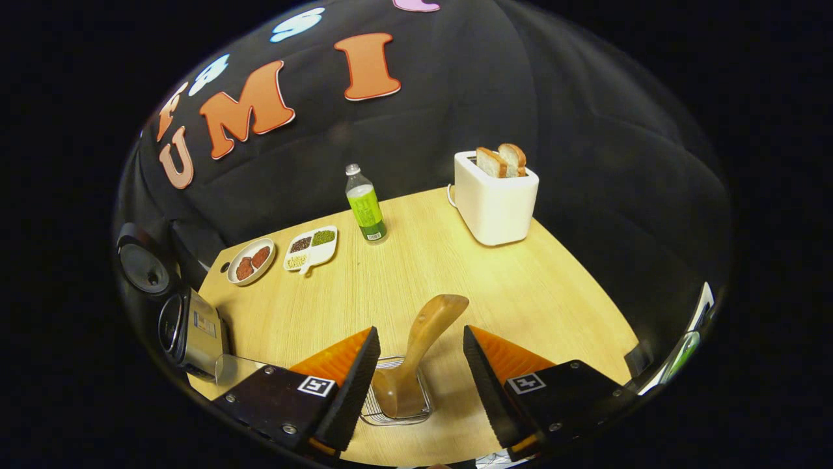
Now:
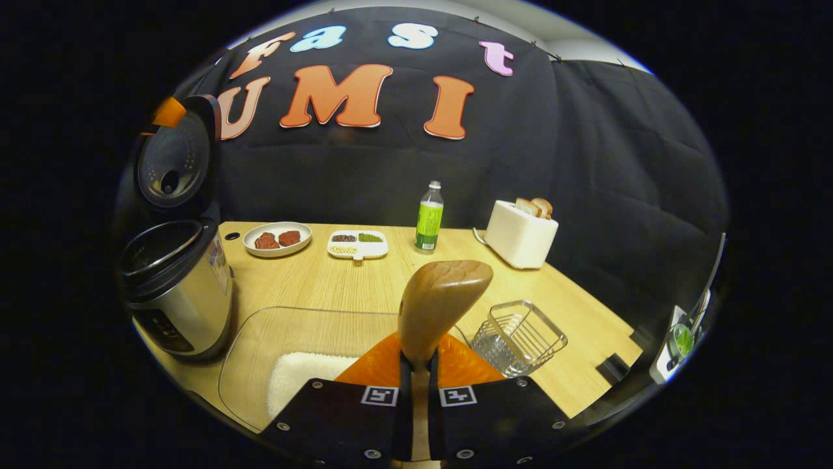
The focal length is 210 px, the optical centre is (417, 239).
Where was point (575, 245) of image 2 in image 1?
[589, 184]
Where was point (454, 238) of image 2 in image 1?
[418, 208]
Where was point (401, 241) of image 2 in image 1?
[354, 232]
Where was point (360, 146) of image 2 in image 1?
[290, 143]
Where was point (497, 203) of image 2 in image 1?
[456, 160]
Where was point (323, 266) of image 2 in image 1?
[282, 284]
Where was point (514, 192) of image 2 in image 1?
[489, 134]
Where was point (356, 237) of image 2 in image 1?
[311, 239]
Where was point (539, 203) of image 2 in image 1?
[505, 153]
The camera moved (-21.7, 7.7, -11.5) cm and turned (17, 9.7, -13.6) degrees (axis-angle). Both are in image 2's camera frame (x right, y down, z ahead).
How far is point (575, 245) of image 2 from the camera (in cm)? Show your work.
Same point in image 1: (589, 184)
Lens distortion: too large to triangulate
Estimated depth ≈ 74.8 cm
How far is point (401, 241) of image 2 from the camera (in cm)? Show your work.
Same point in image 1: (354, 232)
Lens distortion: small
With the camera's turn undone = (354, 232) rotated by (-17, -9.7, 13.6) degrees = (307, 276)
Parallax in x = 307 − 401 = -94 px
Pixels from centre = 307 − 417 = -110 px
Depth = (focal length × move right − pixels from centre × move ahead) / parallax = (210 × (-21.7) − (-110) × (-11.5)) / (-94) = (-4557 − 1265) / (-94) = -5822 / (-94) = 61.9 cm
